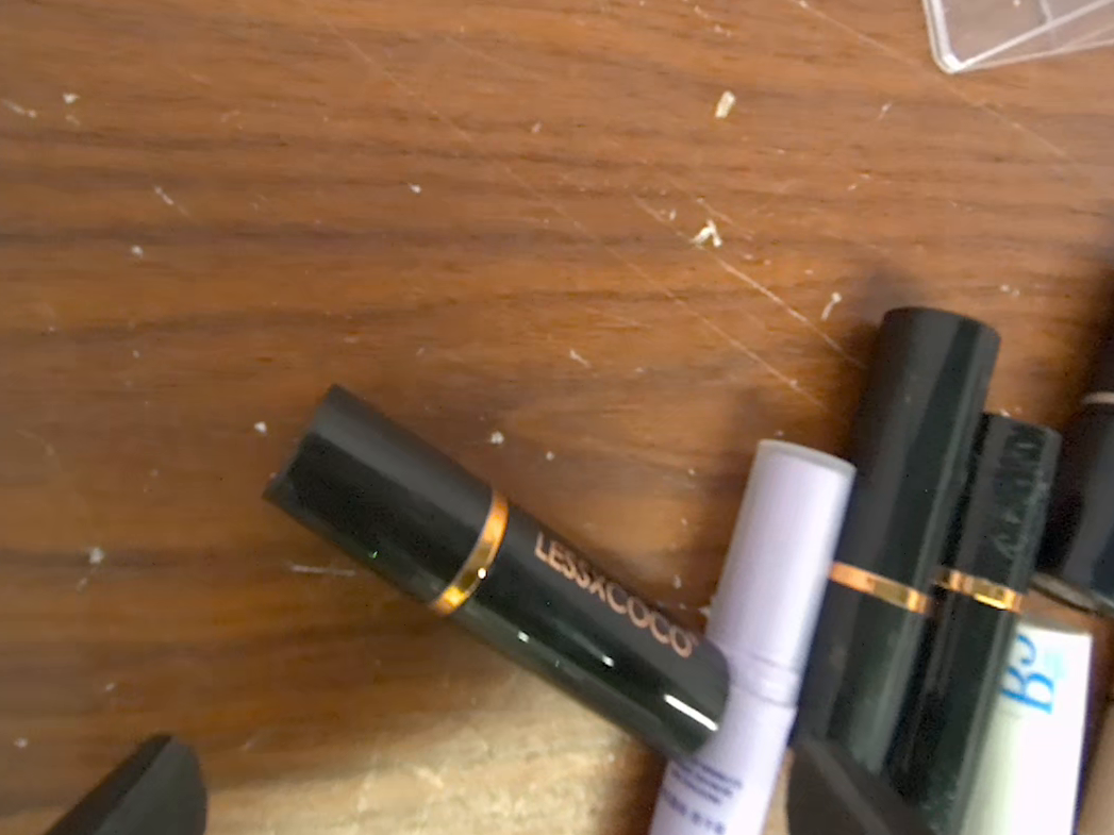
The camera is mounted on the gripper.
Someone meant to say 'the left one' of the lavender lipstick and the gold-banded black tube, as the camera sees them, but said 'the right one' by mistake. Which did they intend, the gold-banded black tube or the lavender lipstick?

the gold-banded black tube

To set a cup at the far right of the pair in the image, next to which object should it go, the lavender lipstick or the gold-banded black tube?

the lavender lipstick

